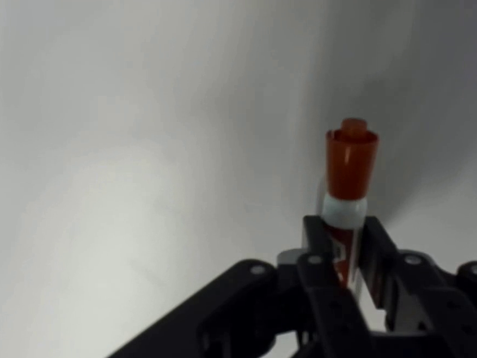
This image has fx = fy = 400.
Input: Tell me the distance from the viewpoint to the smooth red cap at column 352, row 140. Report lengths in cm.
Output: Depth: 14.5 cm.
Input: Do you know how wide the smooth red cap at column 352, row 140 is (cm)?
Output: I'd say 1.7 cm.
